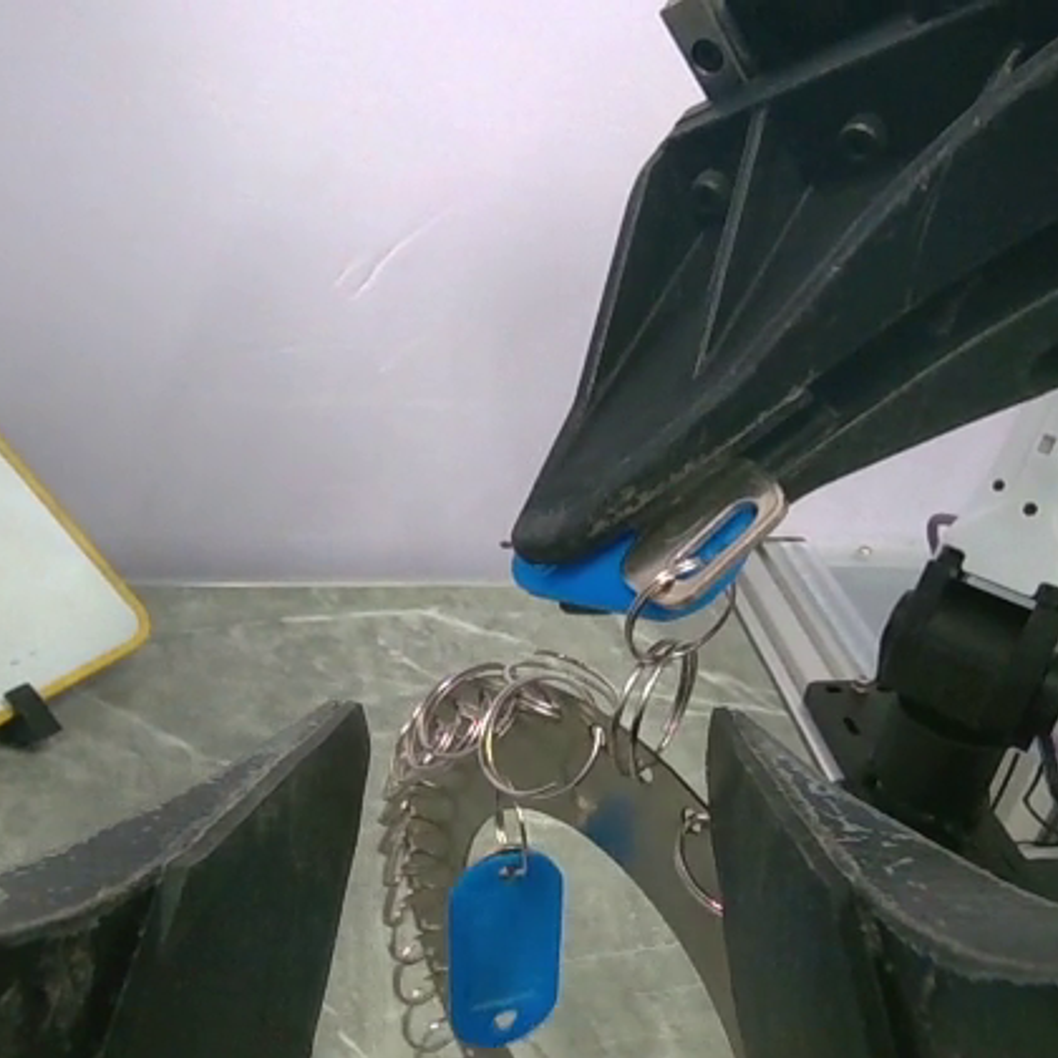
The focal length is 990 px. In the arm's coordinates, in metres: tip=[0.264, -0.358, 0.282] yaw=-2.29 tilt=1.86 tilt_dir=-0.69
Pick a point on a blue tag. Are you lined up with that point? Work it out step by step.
Blue tag: at (505, 913)
Going straight down, the gripper lands at: (564, 875)
Error right in the picture ≈ -0.009 m
Error up in the picture ≈ -0.006 m
Picture right, in the arm's axes = (cos(yaw), sin(yaw)) = (cos(-2.29), sin(-2.29)) = (-0.659, -0.752)
Picture up, in the arm's axes = (-sin(yaw), cos(yaw)) = (0.752, -0.659)
Move = error right × picture right + error up × picture up = -0.009 × (-0.659, -0.752) + (-0.006) × (0.752, -0.659) = (0.001, 0.011) m
Target = tip + move = (0.264, -0.358) + (0.001, 0.011) = (0.265, -0.347) m
Length of the move = √(0.001² + 0.011²) = 0.011 m
Lined up (within 0.02 m)? 0.011 < 0.02, so yes
